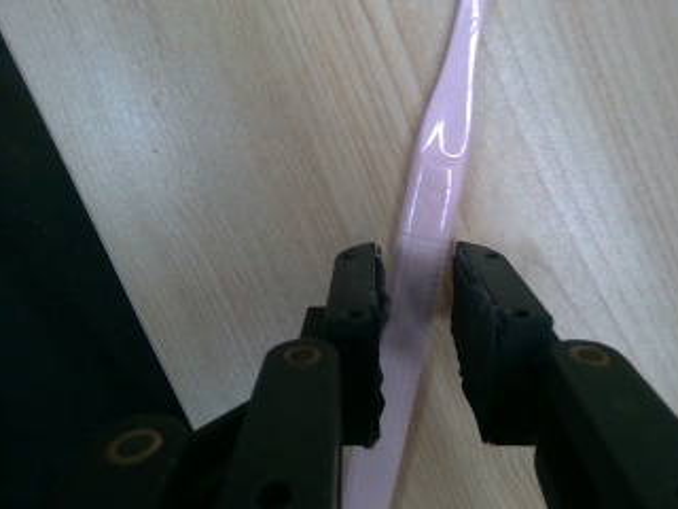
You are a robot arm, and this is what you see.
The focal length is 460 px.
Q1. Could you estimate how far the spot at 147,295 is from the camera?
A1. 0.126 m

Q2. How far away from the viewer does the spot at 18,119 sit?
A2. 0.125 m

Q3. Looking at this photo, what's the depth of the spot at 403,285?
A3. 0.105 m

